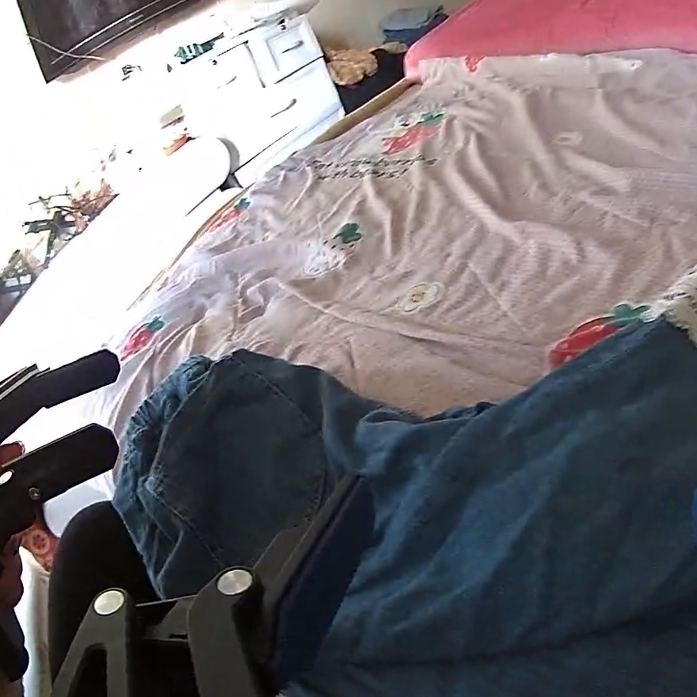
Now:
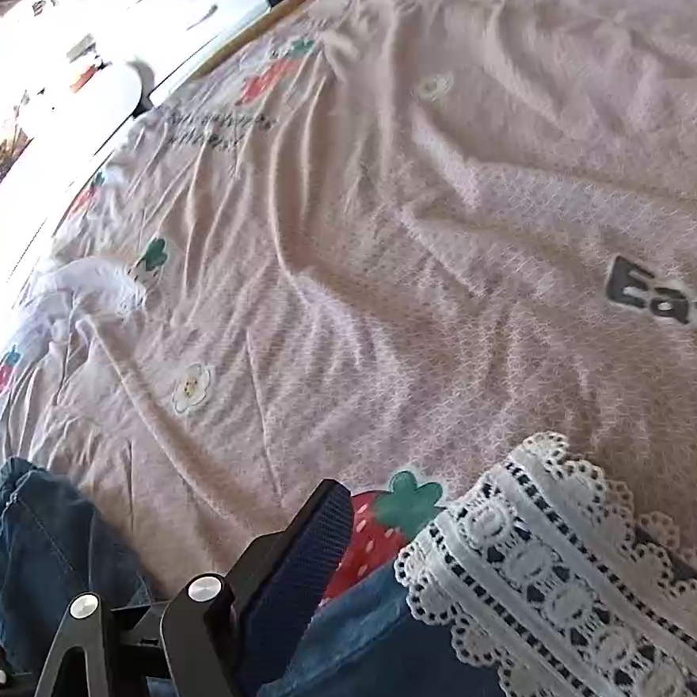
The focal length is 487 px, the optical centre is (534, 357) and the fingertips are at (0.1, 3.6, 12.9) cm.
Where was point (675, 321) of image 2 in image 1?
out of view
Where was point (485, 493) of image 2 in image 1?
[692, 272]
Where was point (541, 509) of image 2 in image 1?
out of view
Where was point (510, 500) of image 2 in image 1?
out of view
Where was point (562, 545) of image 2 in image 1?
out of view
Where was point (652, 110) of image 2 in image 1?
out of view
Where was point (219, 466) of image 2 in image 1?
[460, 330]
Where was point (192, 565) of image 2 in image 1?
[439, 388]
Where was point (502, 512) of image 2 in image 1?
out of view
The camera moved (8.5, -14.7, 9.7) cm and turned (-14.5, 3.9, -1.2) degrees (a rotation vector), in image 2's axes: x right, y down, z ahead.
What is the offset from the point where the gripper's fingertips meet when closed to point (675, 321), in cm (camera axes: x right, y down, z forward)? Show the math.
Match in image 1: out of view, so can't triangulate
Depth ≈ 18.6 cm
Right of the camera = (x - centre x) × depth / focal length = (675 - 534) × 18.6 / 487 = 5.4 cm
Down from the camera = (y - centre y) × depth / focal length = (321 - 357) × 18.6 / 487 = -1.4 cm
Offset = (right, down, depth) - fingertips = (5.4, -1.4, 18.6) - (0.1, 3.6, 12.9) = (5.3, -5.0, 5.7) cm
Would the fingertips close on that exact spot? no
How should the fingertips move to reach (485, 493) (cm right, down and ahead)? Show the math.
Match in image 1: (692, 272)
Lens distortion: small
Corrected for the turn = (692, 272) rotated by (14.5, -3.9, 1.2) degrees = (670, 143)
Shift in y = 143 - 493 = -350 px
Pixels from centre = 143 - 357 = -214 px
Depth = (focal length × move down - pixels from centre × move ahead) / shift = (487 × (-14.7) - (-214) × 9.7) / (-350) = (-7158.9 - (-2075.8)) / (-350) = -5083.1 / (-350) = 14.5 cm
Right of the camera ≈ -1.5 cm
Down from the camera ≈ 4.2 cm
Offset = (right, down, depth) - fingertips = (-1.5, 4.2, 14.5) - (0.1, 3.6, 12.9) = (-1.6, 0.6, 1.6) cm
Would the fingertips close on that exact spot? maybe
